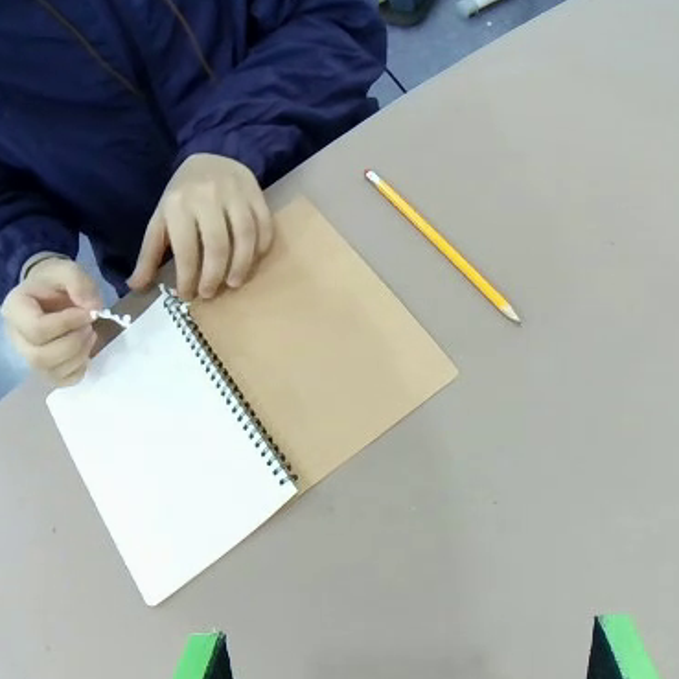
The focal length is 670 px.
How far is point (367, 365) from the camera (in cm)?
47.1
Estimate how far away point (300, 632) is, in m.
0.43
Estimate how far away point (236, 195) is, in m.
0.49
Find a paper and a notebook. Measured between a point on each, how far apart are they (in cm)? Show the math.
Paper: pixel (179, 481), depth ≈ 48.3 cm
Notebook: pixel (221, 405), depth ≈ 48.9 cm
Difference in the image plane ≈ 6.4 cm
Depth difference = 48.9 − 48.3 = 0.6 cm
Total distance = √(difference in the image plane² + depth difference²) = √(6.4² + 0.6²) = 6.4 cm
